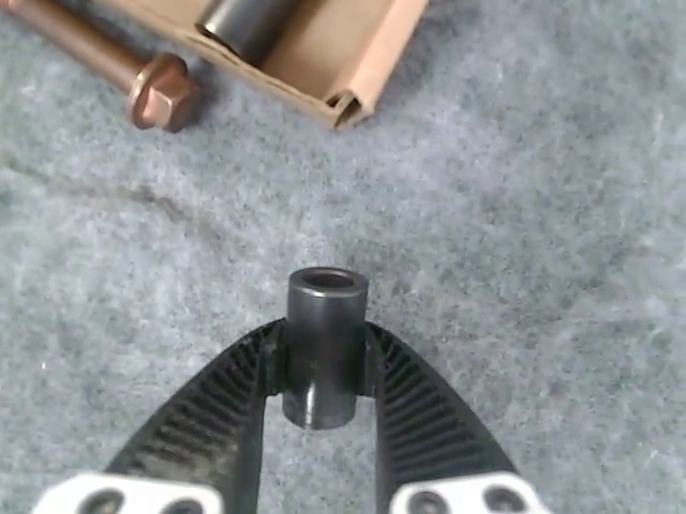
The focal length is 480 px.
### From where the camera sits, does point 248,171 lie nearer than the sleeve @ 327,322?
No

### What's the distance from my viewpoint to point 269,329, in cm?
Approximately 12.1 cm

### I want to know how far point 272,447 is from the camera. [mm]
Approximately 139 mm

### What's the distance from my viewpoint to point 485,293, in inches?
Approximately 5.6 in

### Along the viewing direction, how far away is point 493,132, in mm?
Approximately 139 mm

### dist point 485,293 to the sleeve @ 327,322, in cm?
Approximately 5.4 cm

